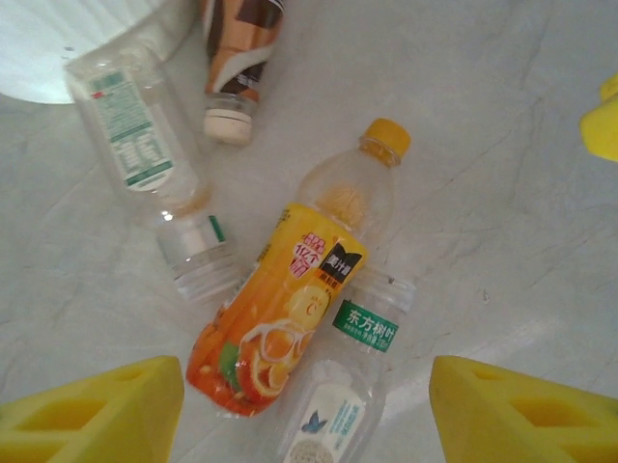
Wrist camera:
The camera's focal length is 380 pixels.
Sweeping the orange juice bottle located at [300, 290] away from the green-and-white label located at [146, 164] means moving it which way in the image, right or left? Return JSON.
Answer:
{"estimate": "right"}
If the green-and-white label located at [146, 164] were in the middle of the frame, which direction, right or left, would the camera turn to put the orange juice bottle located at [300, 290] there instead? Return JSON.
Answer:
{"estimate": "right"}
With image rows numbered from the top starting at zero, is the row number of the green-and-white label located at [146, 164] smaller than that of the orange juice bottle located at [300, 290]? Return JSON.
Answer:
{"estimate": "yes"}
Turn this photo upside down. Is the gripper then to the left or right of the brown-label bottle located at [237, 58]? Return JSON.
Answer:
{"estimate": "left"}
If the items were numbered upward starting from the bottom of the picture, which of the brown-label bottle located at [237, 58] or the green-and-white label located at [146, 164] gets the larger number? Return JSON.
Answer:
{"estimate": "the brown-label bottle"}
